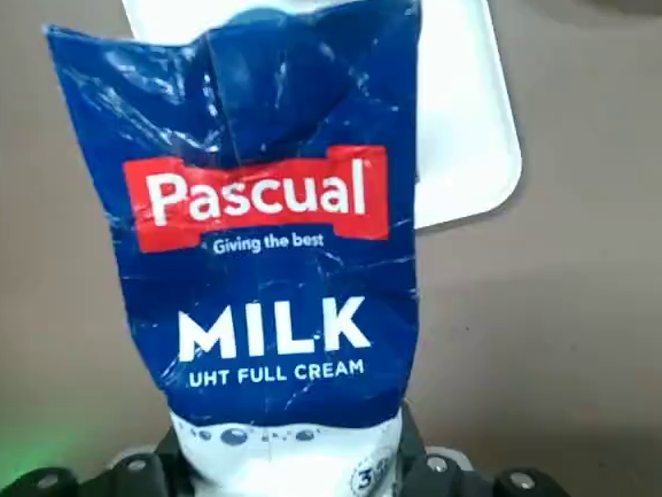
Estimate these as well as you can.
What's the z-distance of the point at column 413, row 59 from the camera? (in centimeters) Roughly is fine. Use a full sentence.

From where the picture was taken, the point at column 413, row 59 is about 8 cm away.

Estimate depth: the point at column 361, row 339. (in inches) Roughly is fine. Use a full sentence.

In camera coordinates, the point at column 361, row 339 has a depth of 4 in.

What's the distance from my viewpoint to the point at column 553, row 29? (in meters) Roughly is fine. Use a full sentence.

The camera sees the point at column 553, row 29 at a depth of 0.31 m.

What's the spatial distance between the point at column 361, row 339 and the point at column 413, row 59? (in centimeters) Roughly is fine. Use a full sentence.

In the real scene, the point at column 361, row 339 and the point at column 413, row 59 are separated by 6 cm, point to point.

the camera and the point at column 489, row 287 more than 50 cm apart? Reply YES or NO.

NO

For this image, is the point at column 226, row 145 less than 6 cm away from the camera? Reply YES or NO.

NO

